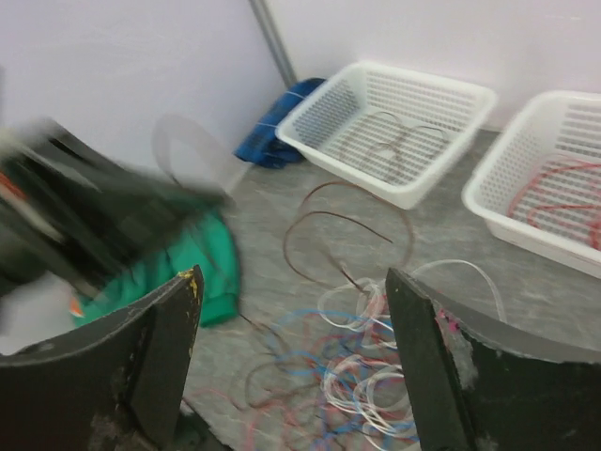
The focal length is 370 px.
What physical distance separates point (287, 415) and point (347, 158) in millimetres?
503

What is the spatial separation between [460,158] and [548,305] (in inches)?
12.10

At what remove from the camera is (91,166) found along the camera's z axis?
8.86 inches

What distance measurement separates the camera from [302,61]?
3.003ft

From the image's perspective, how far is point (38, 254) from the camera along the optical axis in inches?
8.17

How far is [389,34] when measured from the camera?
70.9 centimetres

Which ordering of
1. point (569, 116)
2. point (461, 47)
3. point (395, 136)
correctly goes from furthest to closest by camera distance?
point (395, 136)
point (461, 47)
point (569, 116)

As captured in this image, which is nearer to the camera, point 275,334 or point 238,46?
point 275,334

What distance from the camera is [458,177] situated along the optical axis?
0.660 meters

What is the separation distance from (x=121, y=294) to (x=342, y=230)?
422mm

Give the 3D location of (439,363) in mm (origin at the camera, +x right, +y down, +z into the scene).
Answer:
(37, 36, 95)

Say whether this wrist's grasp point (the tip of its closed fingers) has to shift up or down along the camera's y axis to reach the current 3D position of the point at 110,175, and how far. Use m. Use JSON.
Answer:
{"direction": "up", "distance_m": 0.052}

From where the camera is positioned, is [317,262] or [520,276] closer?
[520,276]

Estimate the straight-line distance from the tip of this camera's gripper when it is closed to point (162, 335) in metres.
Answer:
0.059

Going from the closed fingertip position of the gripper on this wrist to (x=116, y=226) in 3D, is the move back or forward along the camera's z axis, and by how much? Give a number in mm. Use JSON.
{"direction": "forward", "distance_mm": 76}

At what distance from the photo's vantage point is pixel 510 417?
64 mm

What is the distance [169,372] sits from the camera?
110 mm

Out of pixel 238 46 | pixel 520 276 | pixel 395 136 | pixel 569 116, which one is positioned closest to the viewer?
pixel 520 276

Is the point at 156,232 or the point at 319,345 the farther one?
the point at 319,345

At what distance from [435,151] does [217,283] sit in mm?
479

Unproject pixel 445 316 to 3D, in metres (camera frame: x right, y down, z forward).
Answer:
(0.038, 0.023, 0.094)

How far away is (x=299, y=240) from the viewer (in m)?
0.707

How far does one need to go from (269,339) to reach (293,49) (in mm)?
688

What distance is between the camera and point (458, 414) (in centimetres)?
8.4

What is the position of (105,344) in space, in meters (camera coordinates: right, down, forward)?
(-0.041, 0.025, 0.077)

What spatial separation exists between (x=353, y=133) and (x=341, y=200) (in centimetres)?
18.5

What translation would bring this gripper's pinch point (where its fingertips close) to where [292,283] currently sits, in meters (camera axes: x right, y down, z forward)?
(-0.009, 0.080, 0.504)
